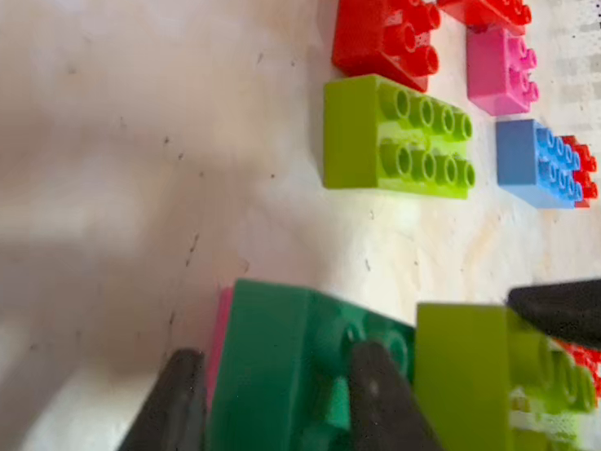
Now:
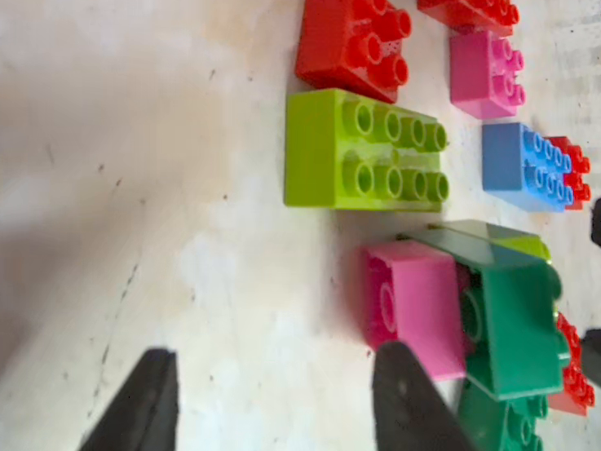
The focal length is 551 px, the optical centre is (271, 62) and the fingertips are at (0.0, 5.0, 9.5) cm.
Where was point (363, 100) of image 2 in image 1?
[399, 87]
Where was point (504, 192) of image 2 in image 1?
[517, 187]
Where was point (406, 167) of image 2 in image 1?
[438, 153]
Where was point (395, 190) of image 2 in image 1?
[430, 174]
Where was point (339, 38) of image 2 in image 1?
[376, 27]
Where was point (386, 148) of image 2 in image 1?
[420, 135]
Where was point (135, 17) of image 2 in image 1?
[193, 0]
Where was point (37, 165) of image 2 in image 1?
[112, 134]
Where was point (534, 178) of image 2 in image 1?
[548, 172]
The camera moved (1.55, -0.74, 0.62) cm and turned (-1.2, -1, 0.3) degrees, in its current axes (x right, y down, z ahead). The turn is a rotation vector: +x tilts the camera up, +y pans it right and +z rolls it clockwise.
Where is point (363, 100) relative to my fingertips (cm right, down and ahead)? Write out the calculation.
In image 1: (399, 87)
Lens distortion: small
Without the rotation = (399, 87) rotated by (1.2, 1, -0.3) degrees = (409, 75)
Parallax in x = 409 - 363 = 46 px
Pixels from centre = 409 - 271 = 138 px
Depth = (focal length * move right - pixels from centre * move ahead) / parallax = (551 * 1.55 - 138 * 0.62) / 46 = (854.05 - 85.56) / 46 = 768.49 / 46 = 16.7 cm
Right of the camera = (x - centre x) * depth / focal length = (363 - 271) * 16.7 / 551 = 2.8 cm
Down from the camera = (y - centre y) * depth / focal length = (100 - 62) * 16.7 / 551 = 1.2 cm
From the fingertips = (right, down, depth) - fingertips = (2.8, 1.2, 16.7) - (0.0, 5.0, 9.5) = (2.8, -3.8, 7.2) cm
Would the fingertips close on that exact spot? no
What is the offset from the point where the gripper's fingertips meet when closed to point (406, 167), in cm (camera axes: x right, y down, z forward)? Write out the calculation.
In image 1: (438, 153)
Lens distortion: small
Without the rotation = (438, 153) rotated by (1.2, 1, -0.3) degrees = (448, 141)
Parallax in x = 448 - 406 = 42 px
Pixels from centre = 448 - 271 = 177 px
Depth = (focal length * move right - pixels from centre * move ahead) / parallax = (551 * 1.55 - 177 * 0.62) / 42 = (854.05 - 109.74) / 42 = 744.31 / 42 = 17.7 cm
Right of the camera ≈ 4.3 cm
Down from the camera ≈ 3.2 cm
From the fingertips = (right, down, depth) - fingertips = (4.3, 3.2, 17.7) - (0.0, 5.0, 9.5) = (4.3, -1.8, 8.2) cm
Would the fingertips close on that exact spot? no
